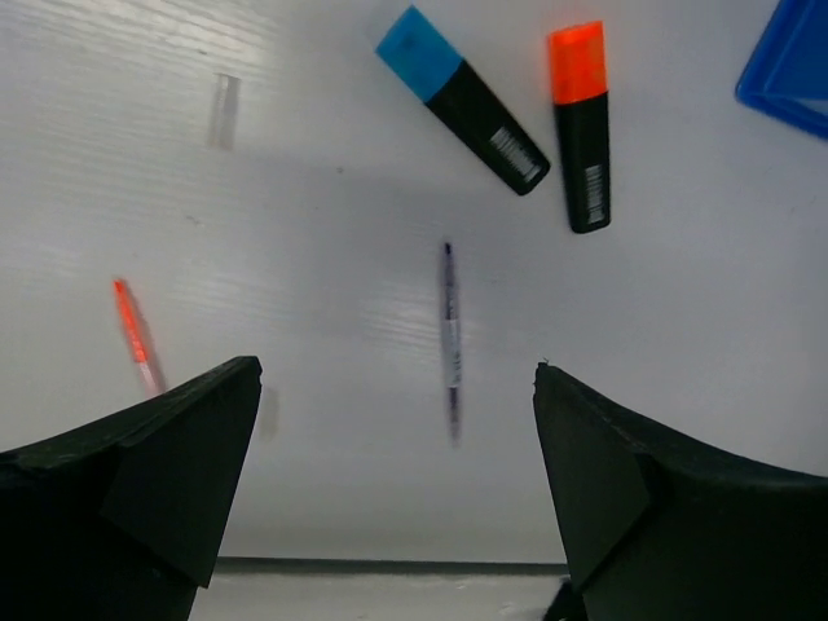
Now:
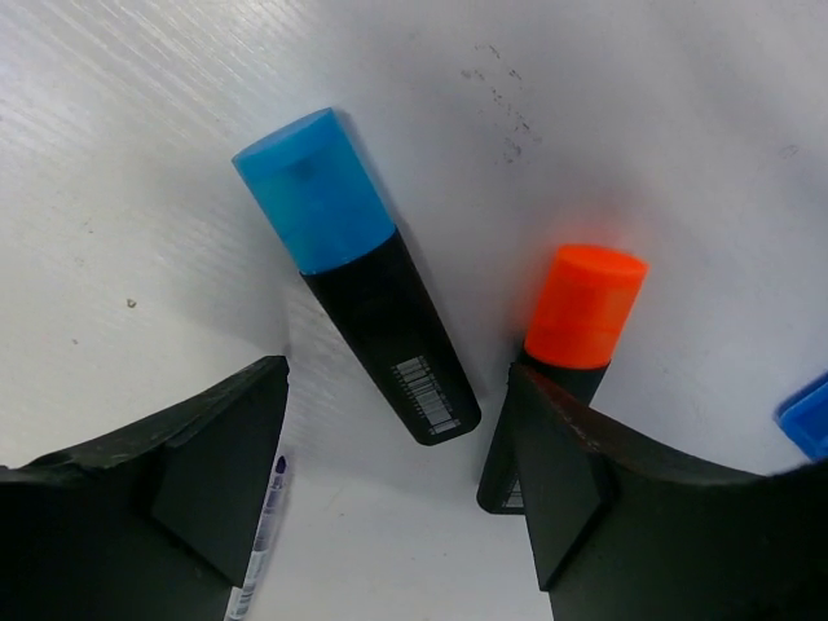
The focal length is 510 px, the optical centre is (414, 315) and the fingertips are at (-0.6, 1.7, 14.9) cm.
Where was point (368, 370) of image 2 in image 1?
[473, 151]
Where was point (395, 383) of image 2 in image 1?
[493, 152]
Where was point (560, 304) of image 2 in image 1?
[564, 64]
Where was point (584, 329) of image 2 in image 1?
[582, 73]
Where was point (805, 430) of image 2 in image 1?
[753, 88]
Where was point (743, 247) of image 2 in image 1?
out of view
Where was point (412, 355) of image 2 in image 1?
[497, 128]
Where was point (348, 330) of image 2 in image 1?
[456, 128]
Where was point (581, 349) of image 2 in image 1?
[587, 85]
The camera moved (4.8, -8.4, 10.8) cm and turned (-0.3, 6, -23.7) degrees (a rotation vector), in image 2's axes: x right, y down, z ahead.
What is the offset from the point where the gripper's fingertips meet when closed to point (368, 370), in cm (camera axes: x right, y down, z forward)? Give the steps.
Match in image 1: (473, 151)
Lens distortion: small
With the camera's turn undone = (473, 151) rotated by (0.3, -6, 23.7) degrees = (482, 177)
Shift in y = 177 - 370 = -193 px
Pixels from centre = 177 - 315 = -138 px
Depth = (focal length × move down - pixels from centre × move ahead) / shift = (510 × (-8.4) - (-138) × 10.8) / (-193) = (-4284 - (-1490.4)) / (-193) = -2793.6 / (-193) = 14.5 cm
Right of the camera = (x - centre x) × depth / focal length = (368 - 414) × 14.5 / 510 = -1.3 cm
Down from the camera = (y - centre y) × depth / focal length = (370 - 315) × 14.5 / 510 = 1.6 cm
From the fingertips = (right, down, depth) - fingertips = (-1.3, 1.6, 14.5) - (-0.6, 1.7, 14.9) = (-0.7, -0.1, -0.4) cm
Between the fingers? yes
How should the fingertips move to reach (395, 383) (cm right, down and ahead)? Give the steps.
Match in image 1: (493, 152)
Lens distortion: small
With the camera's turn undone = (493, 152) rotated by (0.3, -6, 23.7) degrees = (499, 186)
Shift in y = 186 - 383 = -197 px
Pixels from centre = 186 - 315 = -129 px
Depth = (focal length × move down - pixels from centre × move ahead) / shift = (510 × (-8.4) - (-129) × 10.8) / (-197) = (-4284 - (-1393.2)) / (-197) = -2890.8 / (-197) = 14.7 cm
Right of the camera = (x - centre x) × depth / focal length = (395 - 414) × 14.7 / 510 = -0.5 cm
Down from the camera = (y - centre y) × depth / focal length = (383 - 315) × 14.7 / 510 = 2.0 cm
From the fingertips = (right, down, depth) - fingertips = (-0.5, 2.0, 14.7) - (-0.6, 1.7, 14.9) = (0.1, 0.3, -0.2) cm
Between the fingers? yes
